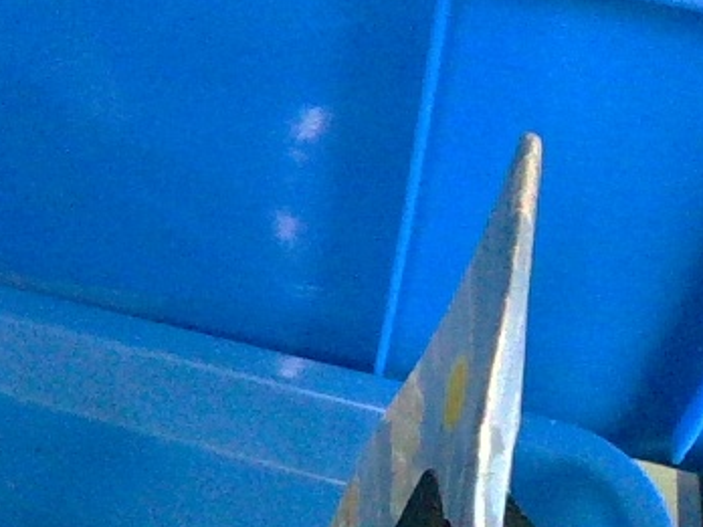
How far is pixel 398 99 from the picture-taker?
0.651ft

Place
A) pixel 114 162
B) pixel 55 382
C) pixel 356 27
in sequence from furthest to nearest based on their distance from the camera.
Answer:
pixel 55 382 → pixel 114 162 → pixel 356 27

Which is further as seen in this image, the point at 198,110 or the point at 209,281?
the point at 209,281

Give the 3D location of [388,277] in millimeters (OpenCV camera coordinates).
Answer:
(11, 4, 236)

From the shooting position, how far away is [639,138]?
19.1 centimetres

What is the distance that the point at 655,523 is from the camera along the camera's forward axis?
0.727ft

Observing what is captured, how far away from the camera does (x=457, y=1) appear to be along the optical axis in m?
0.18

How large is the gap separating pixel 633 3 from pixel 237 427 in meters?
0.17

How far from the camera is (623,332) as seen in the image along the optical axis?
0.23m

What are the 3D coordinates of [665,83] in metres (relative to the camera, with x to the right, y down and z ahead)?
(0.071, -0.040, 0.180)

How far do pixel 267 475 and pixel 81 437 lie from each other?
6.5cm

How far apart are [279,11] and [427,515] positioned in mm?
139

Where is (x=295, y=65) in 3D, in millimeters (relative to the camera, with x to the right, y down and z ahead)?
(-13, -48, 199)

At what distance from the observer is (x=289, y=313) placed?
256 millimetres

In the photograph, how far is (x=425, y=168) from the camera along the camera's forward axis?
21.0 cm

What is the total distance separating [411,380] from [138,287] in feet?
0.51

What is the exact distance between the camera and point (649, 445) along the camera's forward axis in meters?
0.26

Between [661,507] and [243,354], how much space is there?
13.6 cm

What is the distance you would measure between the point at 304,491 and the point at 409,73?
0.456ft

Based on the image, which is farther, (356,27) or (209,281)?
(209,281)

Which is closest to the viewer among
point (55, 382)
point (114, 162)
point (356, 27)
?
point (356, 27)

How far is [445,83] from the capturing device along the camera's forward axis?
0.631ft
